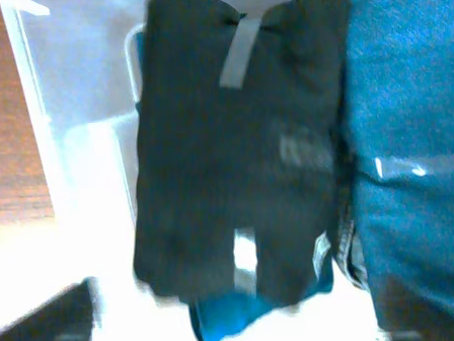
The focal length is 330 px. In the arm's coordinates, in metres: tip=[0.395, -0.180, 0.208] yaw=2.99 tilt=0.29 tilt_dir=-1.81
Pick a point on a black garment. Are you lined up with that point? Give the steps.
Black garment: pixel (236, 172)
Going straight down, the gripper lands at: (235, 208)
Gap right in the picture: about 0.000 m
Gap up in the picture: about 0.020 m
Picture right, in the arm's axes = (cos(yaw), sin(yaw)) = (cos(2.99), sin(2.99)) = (-0.989, 0.151)
Picture up, in the arm's axes = (-sin(yaw), cos(yaw)) = (-0.151, -0.989)
Move = gap right * picture right + gap up * picture up = 0.000 * (-0.989, 0.151) + 0.020 * (-0.151, -0.989) = (-0.003, -0.020) m
New position = tip + move = (0.395, -0.180) + (-0.003, -0.020) = (0.392, -0.200) m
Distance to move = sqrt((-0.003)^2 + (-0.020)^2) = 0.02022 m
Lined up (within 0.02 m)? 0.02022 >= 0.02, so no
